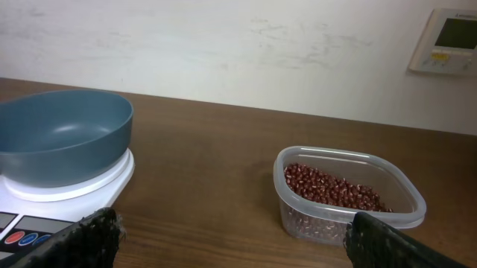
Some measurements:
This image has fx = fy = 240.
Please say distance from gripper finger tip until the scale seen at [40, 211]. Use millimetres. 283 mm.
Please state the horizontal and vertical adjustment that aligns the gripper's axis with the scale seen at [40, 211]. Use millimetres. Left by 219 mm, down by 118 mm.
